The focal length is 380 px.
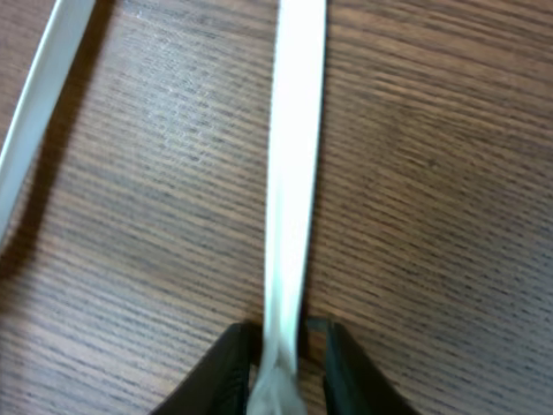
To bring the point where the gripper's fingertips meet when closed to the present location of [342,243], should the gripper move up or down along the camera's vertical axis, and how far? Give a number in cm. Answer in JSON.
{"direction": "up", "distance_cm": 2.5}

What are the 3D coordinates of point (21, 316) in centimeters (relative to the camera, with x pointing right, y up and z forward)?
(-7.2, -3.1, 10.6)

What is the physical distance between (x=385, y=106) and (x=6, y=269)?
11.1 centimetres

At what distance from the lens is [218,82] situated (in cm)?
9.4

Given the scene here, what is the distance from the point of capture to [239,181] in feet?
0.31

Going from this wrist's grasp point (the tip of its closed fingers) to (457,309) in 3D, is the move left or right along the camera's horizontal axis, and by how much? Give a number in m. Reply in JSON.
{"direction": "right", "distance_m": 0.044}

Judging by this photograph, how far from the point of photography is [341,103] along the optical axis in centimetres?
9.1

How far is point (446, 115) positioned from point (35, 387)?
0.13 metres

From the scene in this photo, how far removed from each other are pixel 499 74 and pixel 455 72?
10 millimetres

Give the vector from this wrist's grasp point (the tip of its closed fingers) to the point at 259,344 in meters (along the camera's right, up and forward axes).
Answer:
(-0.007, -0.002, 0.005)

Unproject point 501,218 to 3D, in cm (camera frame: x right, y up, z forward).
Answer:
(5.6, -0.3, 9.0)

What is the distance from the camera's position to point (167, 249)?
0.10 meters

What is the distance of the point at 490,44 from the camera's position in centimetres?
8.6

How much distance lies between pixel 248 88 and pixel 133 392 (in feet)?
0.29

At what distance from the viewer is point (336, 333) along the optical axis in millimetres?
84

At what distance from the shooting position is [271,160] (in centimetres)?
9.3

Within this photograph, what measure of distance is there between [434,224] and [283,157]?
1.62 inches

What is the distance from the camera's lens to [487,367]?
0.09 metres

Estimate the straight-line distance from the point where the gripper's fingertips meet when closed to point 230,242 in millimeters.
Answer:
29

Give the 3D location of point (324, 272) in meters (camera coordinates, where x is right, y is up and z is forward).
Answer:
(0.012, -0.017, 0.096)

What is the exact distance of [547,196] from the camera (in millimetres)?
88

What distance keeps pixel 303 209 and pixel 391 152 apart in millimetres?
26
